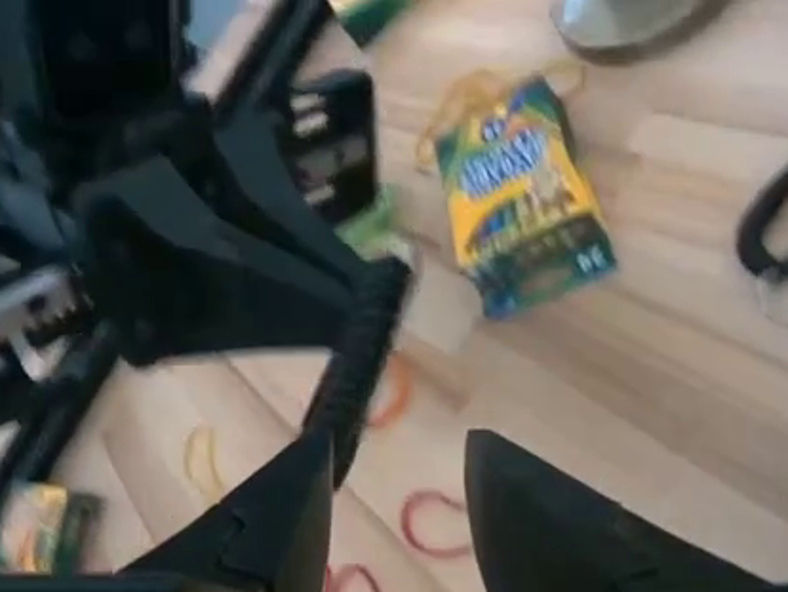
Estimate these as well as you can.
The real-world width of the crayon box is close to seven centimetres.
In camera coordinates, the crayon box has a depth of thirty-two centimetres.
